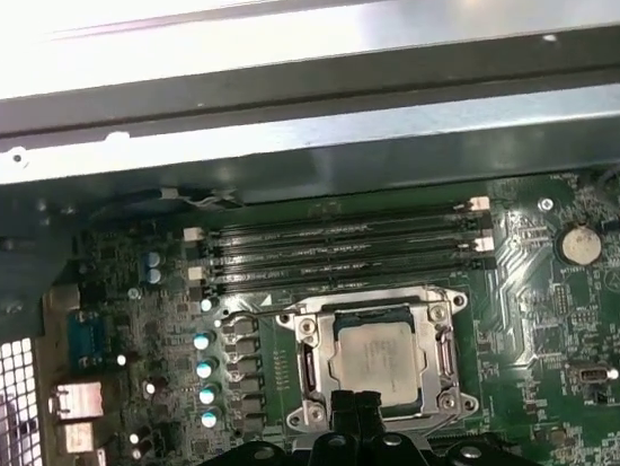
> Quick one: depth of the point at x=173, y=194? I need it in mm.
208 mm
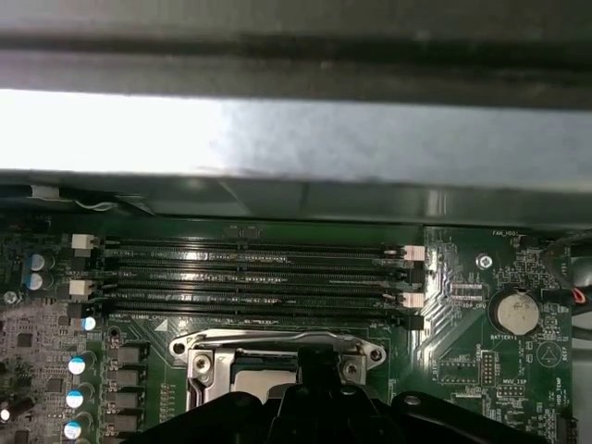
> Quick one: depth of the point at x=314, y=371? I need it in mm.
130 mm
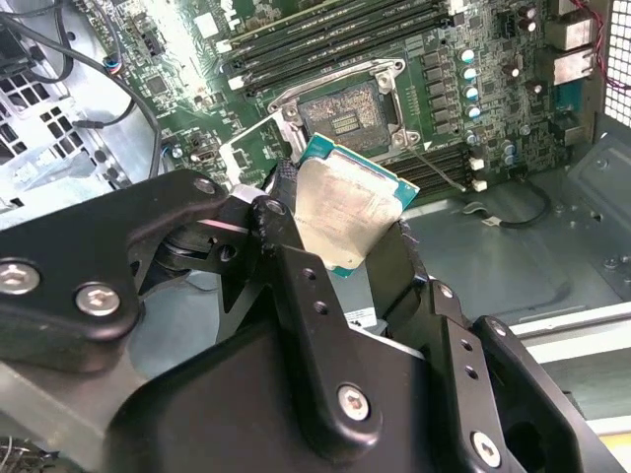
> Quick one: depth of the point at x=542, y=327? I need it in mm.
208 mm
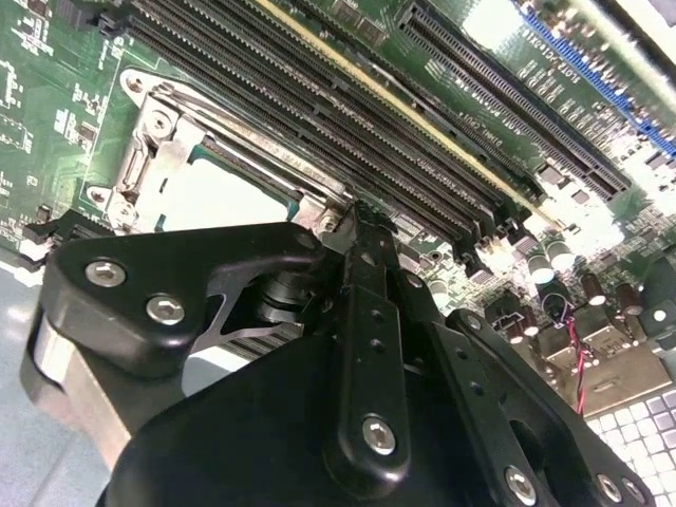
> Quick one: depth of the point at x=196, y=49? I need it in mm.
125 mm
